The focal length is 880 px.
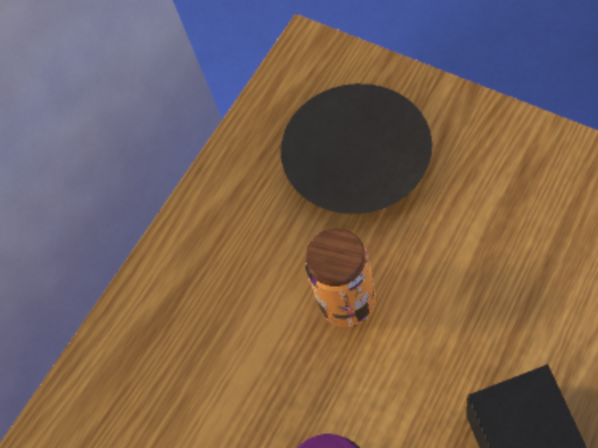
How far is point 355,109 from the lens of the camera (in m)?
1.165

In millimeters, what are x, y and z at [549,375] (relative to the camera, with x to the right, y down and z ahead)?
(261, 159, 892)

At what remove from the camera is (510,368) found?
0.987 metres

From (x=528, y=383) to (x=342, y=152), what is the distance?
15.88 inches

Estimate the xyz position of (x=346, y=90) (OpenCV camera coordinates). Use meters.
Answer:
(0.063, -0.176, 1.165)

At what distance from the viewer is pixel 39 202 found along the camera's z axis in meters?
1.357

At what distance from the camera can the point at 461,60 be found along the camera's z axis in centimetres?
207.9

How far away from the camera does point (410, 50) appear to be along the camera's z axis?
2112mm

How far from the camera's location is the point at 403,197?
107.9cm

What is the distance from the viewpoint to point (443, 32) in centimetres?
212.1

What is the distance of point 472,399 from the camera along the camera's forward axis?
0.894 metres

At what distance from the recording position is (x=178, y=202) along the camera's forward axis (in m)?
1.150

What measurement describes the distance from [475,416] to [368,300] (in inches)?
7.31

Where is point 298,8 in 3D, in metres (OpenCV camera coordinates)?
(0.000, -0.535, 2.214)
